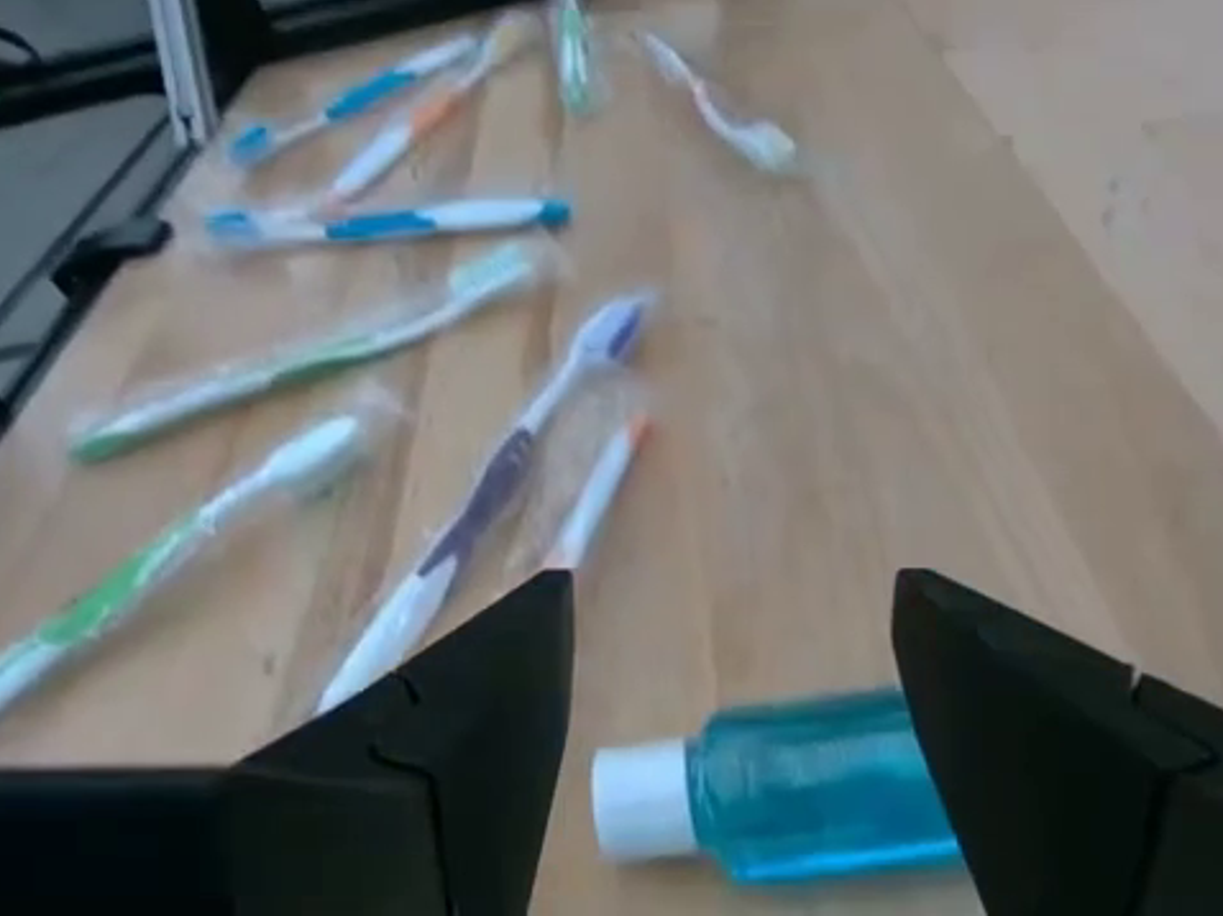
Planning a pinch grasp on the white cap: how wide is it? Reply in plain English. Looks like 1.9 cm.
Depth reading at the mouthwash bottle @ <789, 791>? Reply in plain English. Depth: 16.2 cm.
